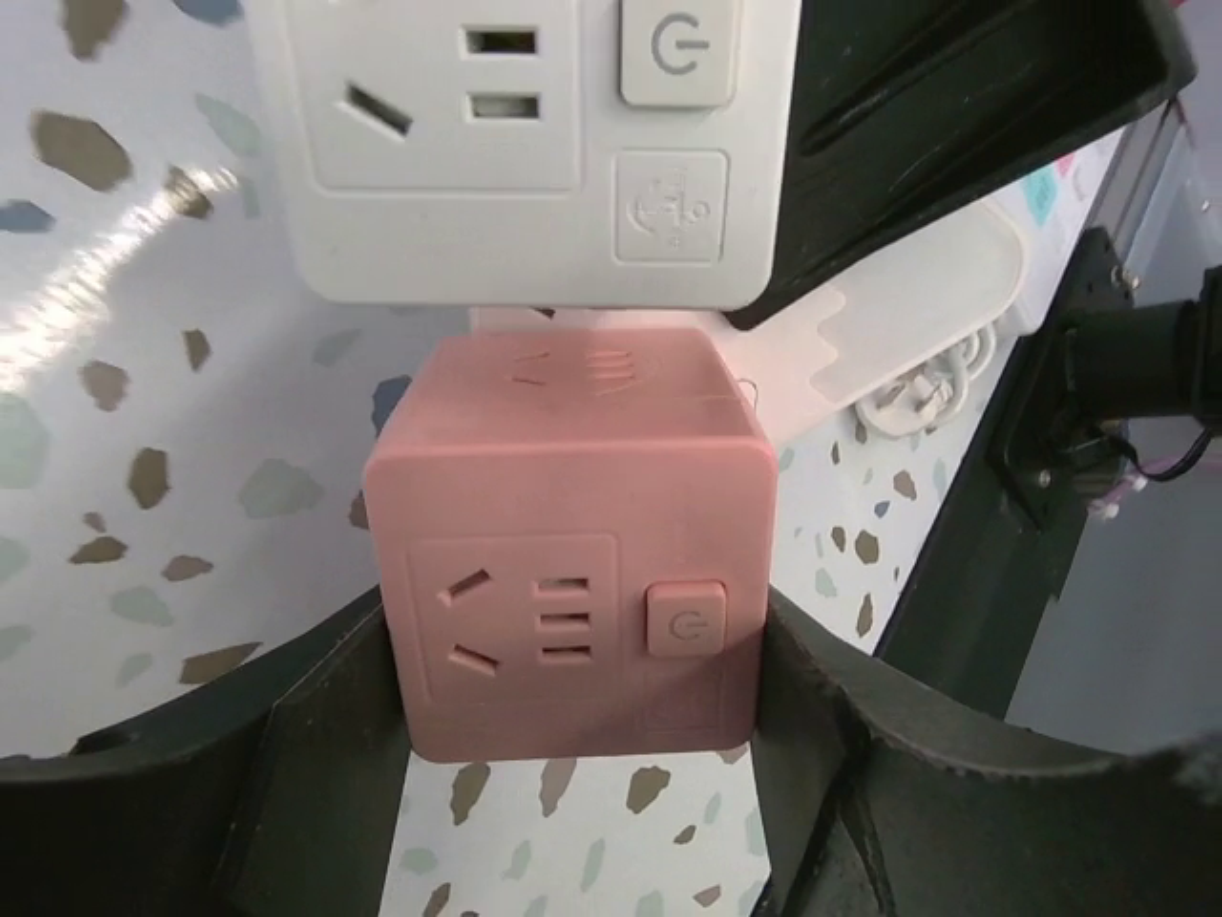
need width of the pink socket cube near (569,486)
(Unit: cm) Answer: approx. 5.5 centimeters
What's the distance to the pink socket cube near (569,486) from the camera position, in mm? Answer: approx. 101 millimeters
